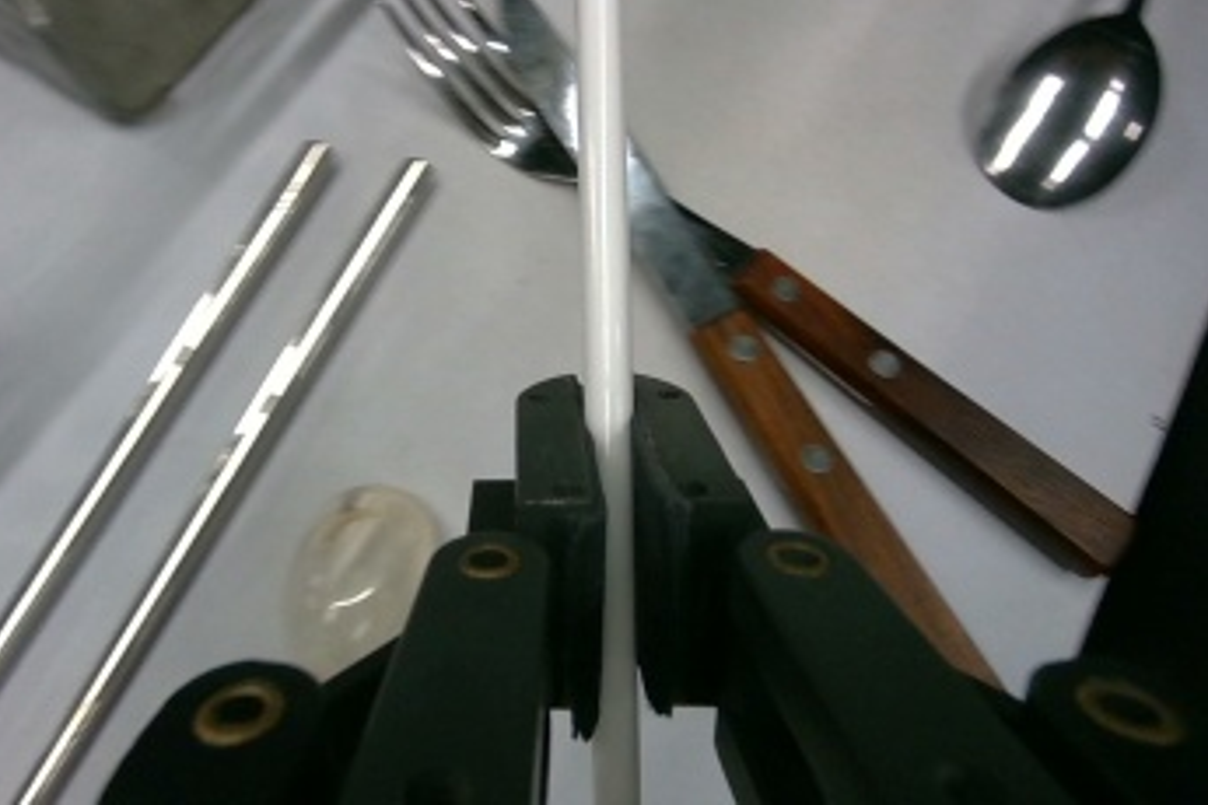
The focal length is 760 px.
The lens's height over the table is 16.4 cm.
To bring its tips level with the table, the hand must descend 5.3 cm.
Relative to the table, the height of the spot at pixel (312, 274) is 0.0 cm.
